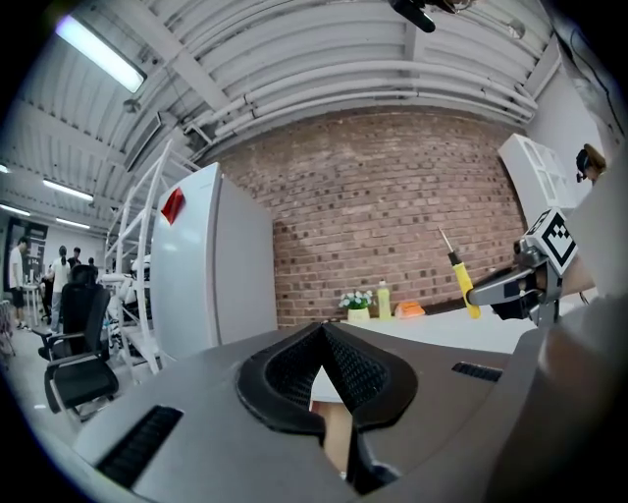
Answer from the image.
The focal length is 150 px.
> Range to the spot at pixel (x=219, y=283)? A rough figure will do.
Approximately 20 in.
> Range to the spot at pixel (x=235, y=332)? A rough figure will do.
Approximately 21 in.
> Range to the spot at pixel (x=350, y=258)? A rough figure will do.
Approximately 37 in.
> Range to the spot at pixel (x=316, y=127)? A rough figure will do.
Approximately 45 in.
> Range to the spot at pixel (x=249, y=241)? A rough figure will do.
Approximately 29 in.
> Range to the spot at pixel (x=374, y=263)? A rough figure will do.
Approximately 35 in.
